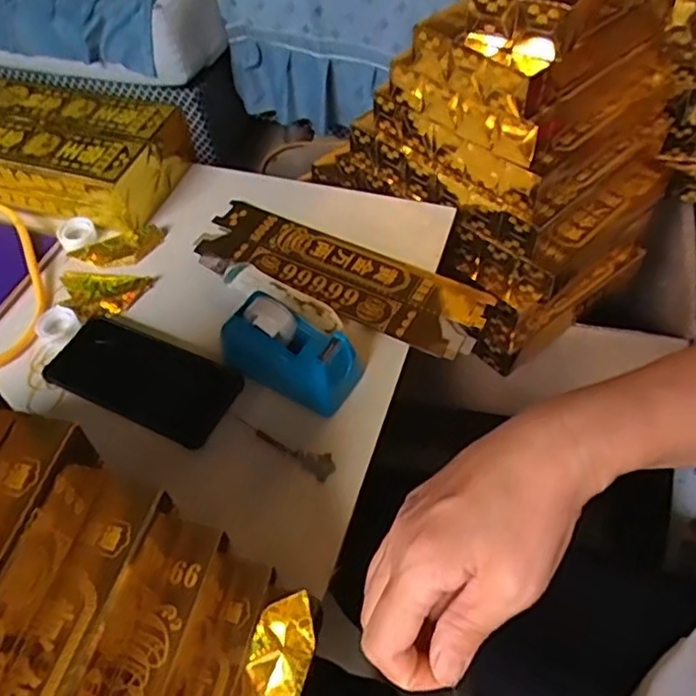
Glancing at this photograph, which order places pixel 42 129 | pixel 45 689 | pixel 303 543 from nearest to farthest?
pixel 45 689 → pixel 303 543 → pixel 42 129

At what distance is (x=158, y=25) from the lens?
120.1 centimetres

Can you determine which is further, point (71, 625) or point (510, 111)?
point (510, 111)

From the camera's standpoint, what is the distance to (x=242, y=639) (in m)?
0.347

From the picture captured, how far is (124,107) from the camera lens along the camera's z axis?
2.311 ft

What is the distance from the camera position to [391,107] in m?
0.687

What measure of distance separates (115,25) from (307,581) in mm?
1149

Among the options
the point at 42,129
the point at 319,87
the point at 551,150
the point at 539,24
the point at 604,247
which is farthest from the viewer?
the point at 319,87

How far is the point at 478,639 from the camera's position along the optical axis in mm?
303

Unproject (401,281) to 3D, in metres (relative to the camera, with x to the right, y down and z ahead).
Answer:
(0.051, -0.063, 0.611)

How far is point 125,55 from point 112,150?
2.399ft

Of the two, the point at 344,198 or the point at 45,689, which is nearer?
the point at 45,689

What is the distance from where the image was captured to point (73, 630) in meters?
0.266

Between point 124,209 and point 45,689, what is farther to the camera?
point 124,209

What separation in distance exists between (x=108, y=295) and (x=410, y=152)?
34.5 cm

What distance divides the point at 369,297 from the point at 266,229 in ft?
0.474

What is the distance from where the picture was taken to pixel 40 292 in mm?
627

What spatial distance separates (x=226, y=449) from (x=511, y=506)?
0.281m

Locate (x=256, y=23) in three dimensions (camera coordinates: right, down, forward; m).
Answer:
(-0.183, -0.650, 1.302)

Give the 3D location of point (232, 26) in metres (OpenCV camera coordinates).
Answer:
(-0.236, -0.654, 1.326)

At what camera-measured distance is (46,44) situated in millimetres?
1291

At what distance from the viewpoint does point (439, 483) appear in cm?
31.9

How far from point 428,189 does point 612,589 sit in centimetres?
42.5
